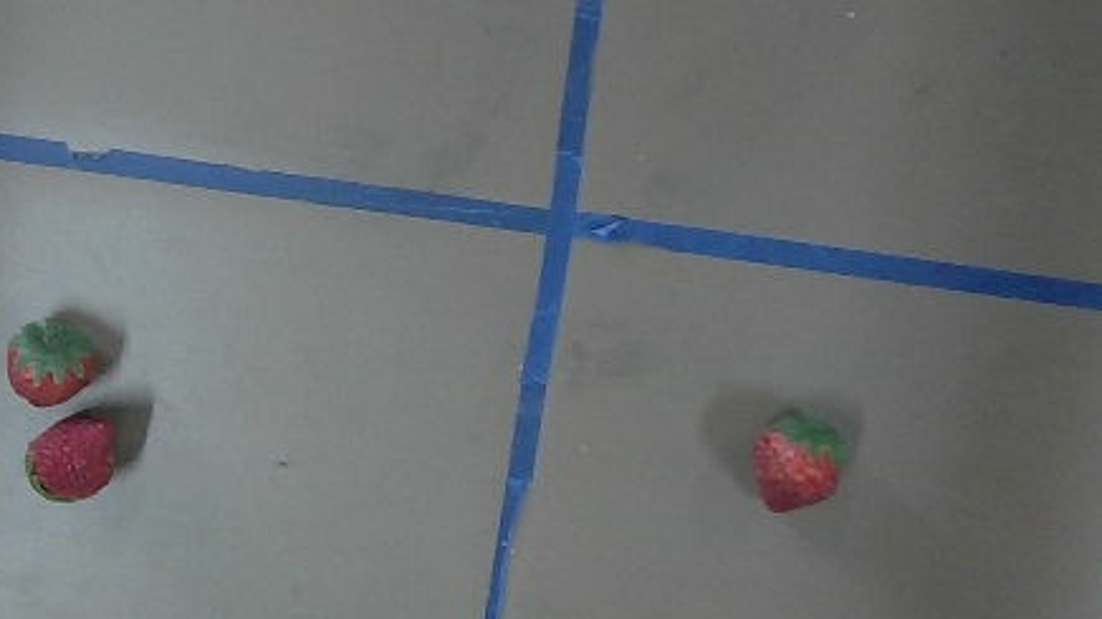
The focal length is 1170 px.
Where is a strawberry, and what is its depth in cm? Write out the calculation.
Location: (799, 458)
Opposite edges: (787, 413), (810, 503)
Size in the image = √((810 − 787)² + (503 − 413)²) = 93 px
Physical size ≈ 3.4 cm
Distance = focal length × physical size ÷ size in the image = 1170 × 3.4 ÷ 93 = 42.8 cm
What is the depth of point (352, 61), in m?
0.44
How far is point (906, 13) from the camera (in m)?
0.42
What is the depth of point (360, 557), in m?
0.46
